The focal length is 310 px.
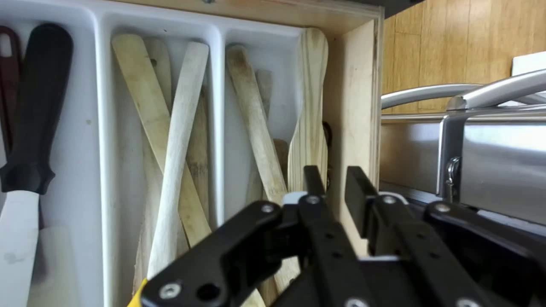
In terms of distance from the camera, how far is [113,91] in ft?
0.855

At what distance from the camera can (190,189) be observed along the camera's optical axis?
27.3cm

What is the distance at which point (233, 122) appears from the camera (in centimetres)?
30.7

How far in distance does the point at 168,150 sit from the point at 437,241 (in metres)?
0.217

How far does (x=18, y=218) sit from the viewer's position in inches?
9.59

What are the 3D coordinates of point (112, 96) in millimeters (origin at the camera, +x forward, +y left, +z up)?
(257, 133, 48)

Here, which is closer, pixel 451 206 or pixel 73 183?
pixel 451 206

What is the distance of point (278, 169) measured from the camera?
300 mm

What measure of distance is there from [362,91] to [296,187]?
0.110 metres

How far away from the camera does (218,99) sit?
27.8 centimetres

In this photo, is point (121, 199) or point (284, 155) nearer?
point (121, 199)

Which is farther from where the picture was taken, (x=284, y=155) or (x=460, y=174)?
(x=284, y=155)

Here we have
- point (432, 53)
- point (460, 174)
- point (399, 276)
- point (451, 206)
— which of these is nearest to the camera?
point (399, 276)

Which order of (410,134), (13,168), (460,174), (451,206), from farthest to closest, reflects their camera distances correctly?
(410,134) → (460,174) → (13,168) → (451,206)

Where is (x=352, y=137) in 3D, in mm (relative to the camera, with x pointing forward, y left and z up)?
(304, -76, 17)

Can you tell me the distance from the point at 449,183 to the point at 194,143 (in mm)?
231

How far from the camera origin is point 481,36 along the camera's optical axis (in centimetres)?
145.1

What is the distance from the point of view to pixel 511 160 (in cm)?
23.6

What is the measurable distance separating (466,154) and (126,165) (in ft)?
0.979

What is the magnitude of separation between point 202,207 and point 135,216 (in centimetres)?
6.6

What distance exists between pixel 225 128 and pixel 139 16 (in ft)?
0.389

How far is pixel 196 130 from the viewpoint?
0.946ft

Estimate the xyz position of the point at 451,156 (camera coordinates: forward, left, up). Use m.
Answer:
(0.277, -0.157, -0.001)
